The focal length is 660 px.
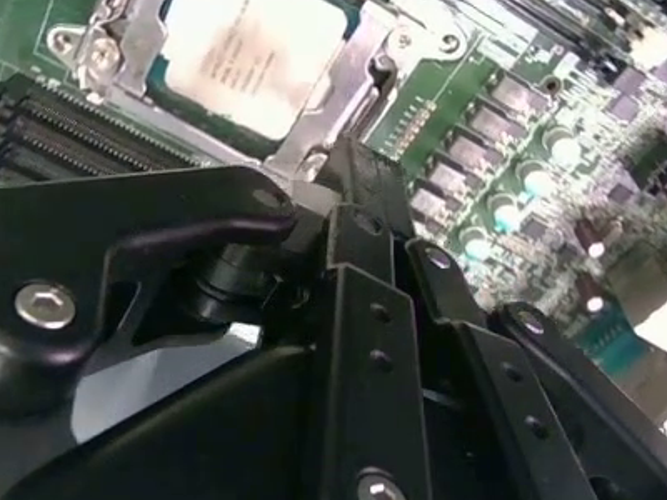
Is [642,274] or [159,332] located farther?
[642,274]

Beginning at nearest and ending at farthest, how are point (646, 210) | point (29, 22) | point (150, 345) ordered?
1. point (150, 345)
2. point (29, 22)
3. point (646, 210)

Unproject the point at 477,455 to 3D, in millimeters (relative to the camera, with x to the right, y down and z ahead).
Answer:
(19, 27, 88)

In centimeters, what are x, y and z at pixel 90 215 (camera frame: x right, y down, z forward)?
(-3.3, -0.5, 8.8)

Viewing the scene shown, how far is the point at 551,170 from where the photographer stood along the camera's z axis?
0.20m

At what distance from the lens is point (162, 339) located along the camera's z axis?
109mm

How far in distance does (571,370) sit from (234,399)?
63 millimetres

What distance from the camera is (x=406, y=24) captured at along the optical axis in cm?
17.5

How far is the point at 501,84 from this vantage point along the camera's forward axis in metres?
0.18

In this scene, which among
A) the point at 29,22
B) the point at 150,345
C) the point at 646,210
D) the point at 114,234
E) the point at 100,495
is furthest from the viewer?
the point at 646,210

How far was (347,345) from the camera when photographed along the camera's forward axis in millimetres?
86

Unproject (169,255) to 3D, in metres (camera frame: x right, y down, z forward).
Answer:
(-0.024, 0.001, 0.098)

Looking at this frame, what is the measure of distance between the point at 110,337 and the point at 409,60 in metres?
0.12

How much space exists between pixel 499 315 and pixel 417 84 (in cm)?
8.9

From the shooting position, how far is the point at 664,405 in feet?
0.70

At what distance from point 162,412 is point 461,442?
4.1cm

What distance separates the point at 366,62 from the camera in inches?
7.04

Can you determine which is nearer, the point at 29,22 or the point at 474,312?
the point at 474,312

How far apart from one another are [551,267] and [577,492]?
154 mm

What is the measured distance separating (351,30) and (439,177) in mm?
53

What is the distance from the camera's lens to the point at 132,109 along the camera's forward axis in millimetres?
195

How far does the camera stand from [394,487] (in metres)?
0.07

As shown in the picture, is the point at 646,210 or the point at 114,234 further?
the point at 646,210
